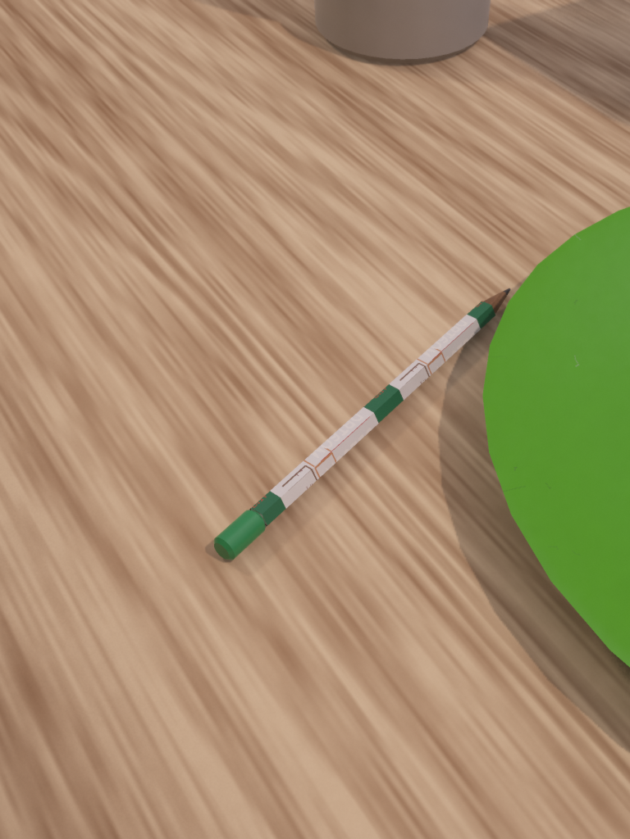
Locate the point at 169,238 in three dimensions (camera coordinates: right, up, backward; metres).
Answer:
(-0.050, 0.062, -0.374)

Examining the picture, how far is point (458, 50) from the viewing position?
46.2 centimetres

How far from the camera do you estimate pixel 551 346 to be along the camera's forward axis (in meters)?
0.309

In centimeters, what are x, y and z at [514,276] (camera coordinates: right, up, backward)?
(6.6, 4.7, -35.7)

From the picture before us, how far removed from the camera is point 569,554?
253mm

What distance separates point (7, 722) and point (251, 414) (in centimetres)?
11.0

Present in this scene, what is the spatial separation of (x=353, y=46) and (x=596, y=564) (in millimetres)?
287

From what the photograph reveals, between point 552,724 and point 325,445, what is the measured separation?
95mm

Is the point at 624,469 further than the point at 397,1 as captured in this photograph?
No

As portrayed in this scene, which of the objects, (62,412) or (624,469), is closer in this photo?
(624,469)

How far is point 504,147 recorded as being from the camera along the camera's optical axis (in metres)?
0.414

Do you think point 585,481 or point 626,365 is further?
point 626,365

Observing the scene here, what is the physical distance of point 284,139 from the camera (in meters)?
0.420

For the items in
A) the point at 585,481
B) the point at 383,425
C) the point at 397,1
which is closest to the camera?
the point at 585,481

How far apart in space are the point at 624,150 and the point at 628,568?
0.697ft

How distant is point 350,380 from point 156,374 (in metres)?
0.058

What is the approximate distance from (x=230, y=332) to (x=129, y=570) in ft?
0.311

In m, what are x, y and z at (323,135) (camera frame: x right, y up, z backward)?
(0.003, 0.111, -0.422)

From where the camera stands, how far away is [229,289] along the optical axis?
354 mm

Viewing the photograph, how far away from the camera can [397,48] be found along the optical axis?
0.454 m

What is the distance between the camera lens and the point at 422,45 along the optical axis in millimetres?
453

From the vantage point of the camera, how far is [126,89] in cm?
44.9

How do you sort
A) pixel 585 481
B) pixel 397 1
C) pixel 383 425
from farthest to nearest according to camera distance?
pixel 397 1 → pixel 383 425 → pixel 585 481
